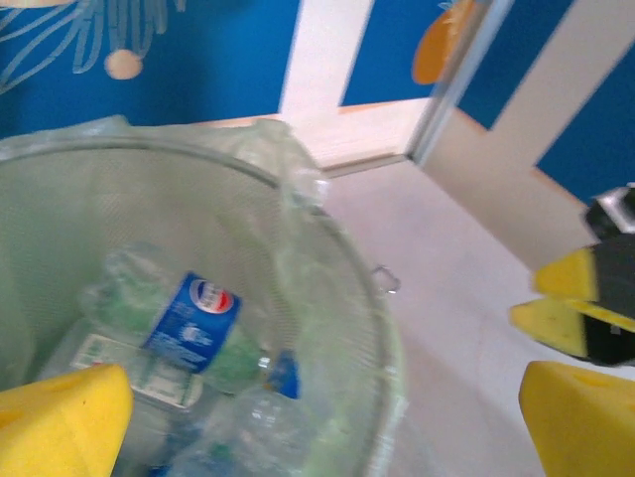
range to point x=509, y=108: 29.2 inches
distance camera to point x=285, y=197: 9.2 inches
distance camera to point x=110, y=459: 3.4 inches
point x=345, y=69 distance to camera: 25.1 inches
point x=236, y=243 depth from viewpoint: 11.9 inches
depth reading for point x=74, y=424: 2.9 inches
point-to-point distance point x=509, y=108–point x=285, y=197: 26.7 inches
